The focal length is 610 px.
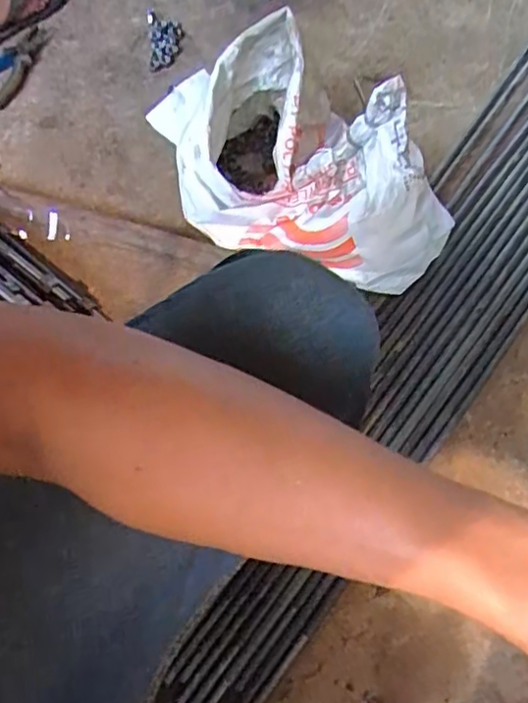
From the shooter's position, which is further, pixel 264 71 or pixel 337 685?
pixel 264 71

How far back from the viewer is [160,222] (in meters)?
0.869

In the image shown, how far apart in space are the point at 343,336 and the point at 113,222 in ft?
1.993

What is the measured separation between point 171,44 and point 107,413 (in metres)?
0.901

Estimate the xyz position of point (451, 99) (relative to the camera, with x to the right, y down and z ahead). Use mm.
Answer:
(294, -394, 959)

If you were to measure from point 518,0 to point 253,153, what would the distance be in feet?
1.927

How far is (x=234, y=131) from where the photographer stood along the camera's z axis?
0.847m

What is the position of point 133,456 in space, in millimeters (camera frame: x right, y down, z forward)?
(-51, 42, 243)

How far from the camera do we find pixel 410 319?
770 millimetres

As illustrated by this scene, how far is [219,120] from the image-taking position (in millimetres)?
714

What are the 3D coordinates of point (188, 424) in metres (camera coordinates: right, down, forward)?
(-0.030, 0.029, 0.248)

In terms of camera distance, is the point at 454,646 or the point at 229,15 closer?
the point at 454,646

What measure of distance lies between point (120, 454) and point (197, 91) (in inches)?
34.63

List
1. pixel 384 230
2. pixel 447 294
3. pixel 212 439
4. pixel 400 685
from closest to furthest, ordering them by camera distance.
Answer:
pixel 212 439 → pixel 400 685 → pixel 384 230 → pixel 447 294

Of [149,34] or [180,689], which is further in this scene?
[149,34]

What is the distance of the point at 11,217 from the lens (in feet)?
2.874

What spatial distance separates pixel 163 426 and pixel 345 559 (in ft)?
0.308

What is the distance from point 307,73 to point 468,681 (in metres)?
0.678

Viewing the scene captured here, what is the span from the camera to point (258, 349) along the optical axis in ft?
0.991

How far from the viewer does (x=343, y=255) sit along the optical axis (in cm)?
72.3

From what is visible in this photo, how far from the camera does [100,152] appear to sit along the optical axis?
93.5 centimetres

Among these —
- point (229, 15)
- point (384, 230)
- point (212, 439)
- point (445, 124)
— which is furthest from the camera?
point (229, 15)

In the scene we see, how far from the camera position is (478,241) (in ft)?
2.693
